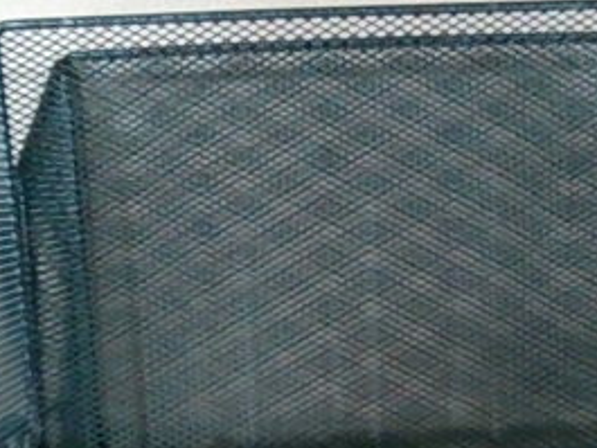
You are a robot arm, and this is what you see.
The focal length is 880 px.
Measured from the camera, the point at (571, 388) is 36.3 centimeters away.
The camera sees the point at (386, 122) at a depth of 36.3 centimeters.
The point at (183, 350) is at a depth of 37.0 centimeters.
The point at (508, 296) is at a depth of 36.3 centimeters.
